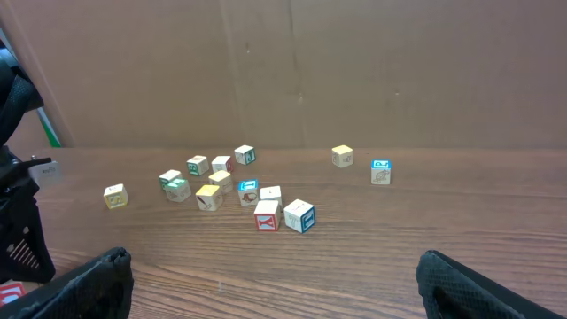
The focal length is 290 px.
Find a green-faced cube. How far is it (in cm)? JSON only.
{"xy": [244, 153], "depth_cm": 59.7}
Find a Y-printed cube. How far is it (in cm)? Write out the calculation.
Pixel: (299, 209)
Opposite edges: (299, 199), (299, 232)
Size in pixels = 232 − 199 = 33 px
Actual size ≈ 4.4 cm
Depth = focal length × actual size / size in pixels = 290 × 4.4 / 33 = 38.7 cm
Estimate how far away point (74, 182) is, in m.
0.635
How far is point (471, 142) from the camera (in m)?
0.551
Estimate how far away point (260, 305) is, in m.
0.296
